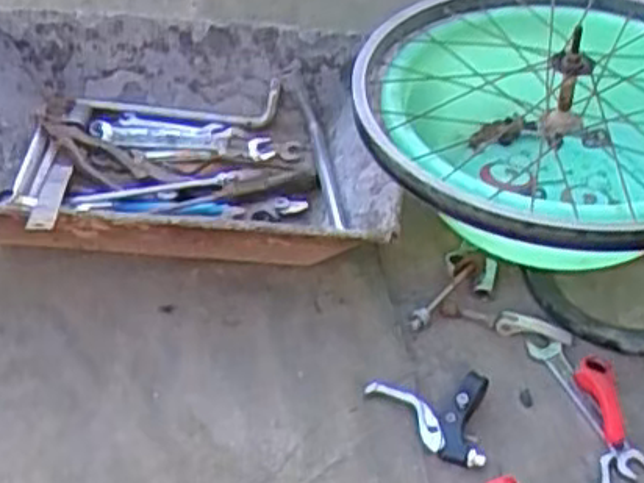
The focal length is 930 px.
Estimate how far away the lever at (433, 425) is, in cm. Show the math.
Opposite edges: (363, 391), (486, 391)
Actual size ≈ 10.6 cm
Size in the image = 486 − 363 = 123 px
Distance = focal length × actual size ÷ size in the image = 930 × 10.6 ÷ 123 = 80.1 cm
